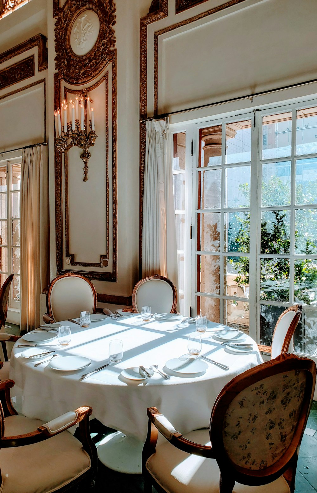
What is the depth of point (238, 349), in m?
1.527
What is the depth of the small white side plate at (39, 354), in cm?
149.1
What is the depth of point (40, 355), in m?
1.460
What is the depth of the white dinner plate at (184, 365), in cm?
133.5
